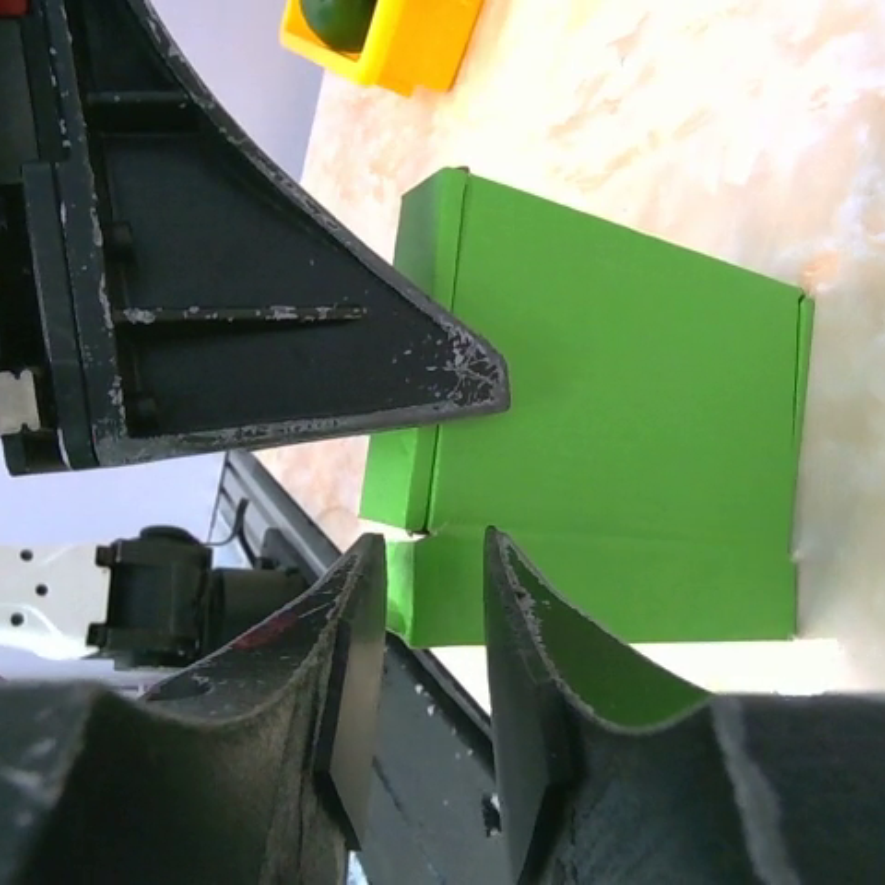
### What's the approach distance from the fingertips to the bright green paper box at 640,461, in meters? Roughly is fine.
Looks like 0.03 m.

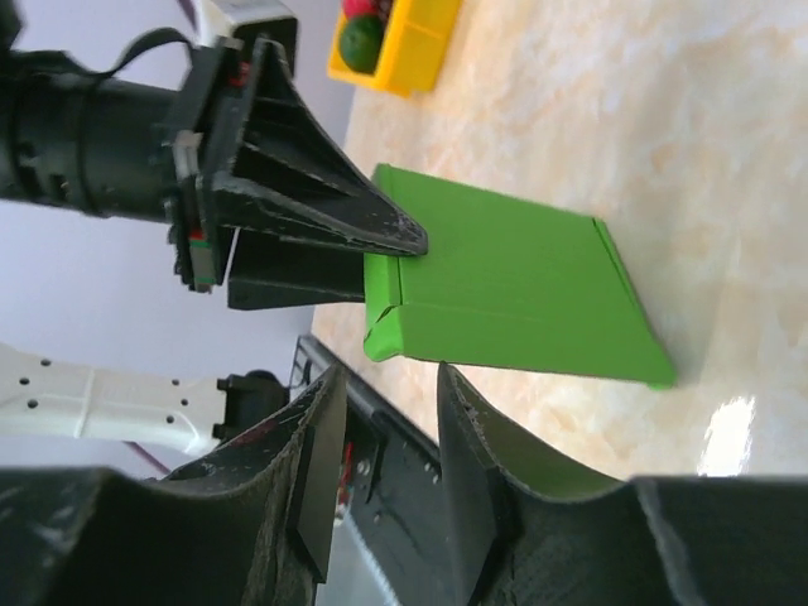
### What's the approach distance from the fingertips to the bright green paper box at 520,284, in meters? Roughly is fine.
Looks like 0.06 m.

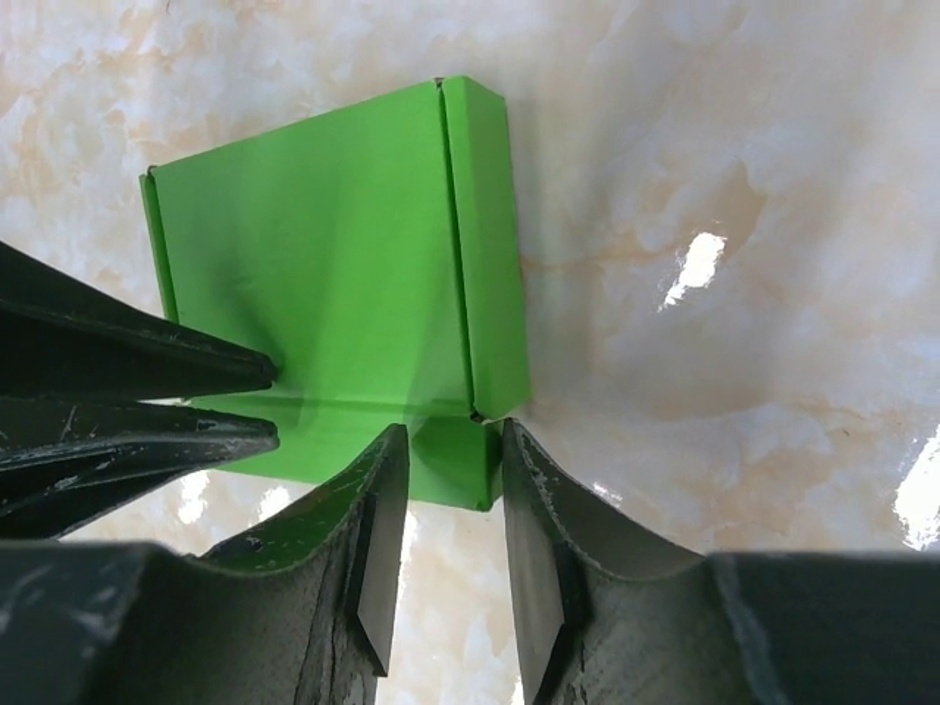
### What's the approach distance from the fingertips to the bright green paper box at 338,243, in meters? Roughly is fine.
Looks like 0.04 m.

